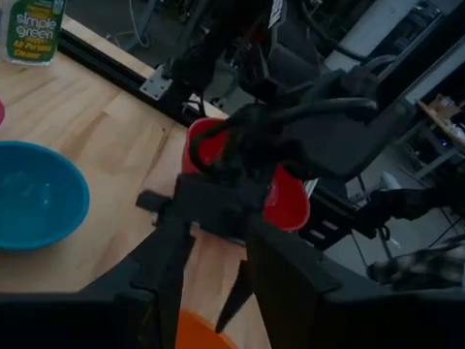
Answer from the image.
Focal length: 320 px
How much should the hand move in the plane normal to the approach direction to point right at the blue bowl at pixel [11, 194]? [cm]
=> Left: 24.4 cm, then down: 10.2 cm.
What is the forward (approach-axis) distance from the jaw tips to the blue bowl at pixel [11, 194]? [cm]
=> 27.2 cm.
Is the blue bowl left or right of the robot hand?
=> Left.
